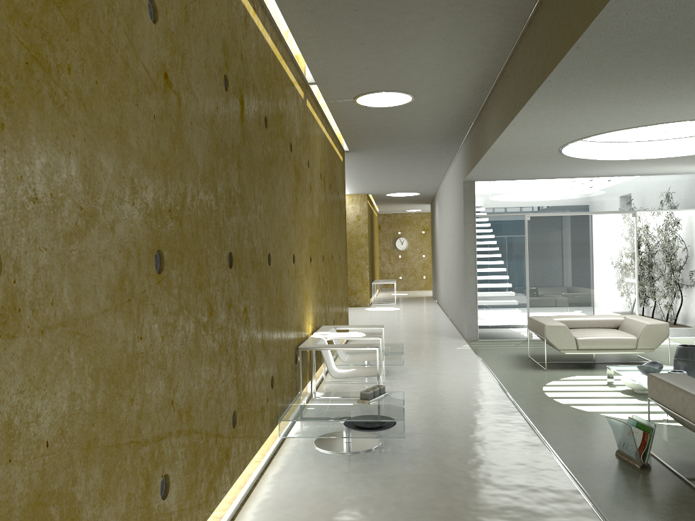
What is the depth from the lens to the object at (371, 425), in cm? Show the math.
Edges: (355, 422), (387, 422)
Actual size across the view ~ 24.2 cm
Apparent size = 387 - 355 = 32 px
Focal length ~ 600 px
Depth = focal length * actual size / apparent size = 600 * 24.2 / 32 = 453.8 cm
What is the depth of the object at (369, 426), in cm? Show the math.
Edges: (344, 426), (396, 424)
Actual size across the view ~ 38.5 cm
Apparent size = sqrt((396 - 344)**2 + (426 - 424)**2) = 52 px
Depth = focal length * actual size / apparent size = 600 * 38.5 / 52 = 444.2 cm
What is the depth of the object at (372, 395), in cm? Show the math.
Edges: (357, 401), (385, 388)
Actual size across the view ~ 24.8 cm
Apparent size = sqrt((385 - 357)**2 + (401 - 388)**2) = 31 px
Depth = focal length * actual size / apparent size = 600 * 24.8 / 31 = 480.0 cm
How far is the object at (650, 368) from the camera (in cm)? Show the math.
Edges: (638, 369), (663, 365)
Actual size across the view ~ 25.3 cm
Apparent size = sqrt((663 - 638)**2 + (369 - 365)**2) = 25 px
Depth = focal length * actual size / apparent size = 600 * 25.3 / 25 = 607.2 cm
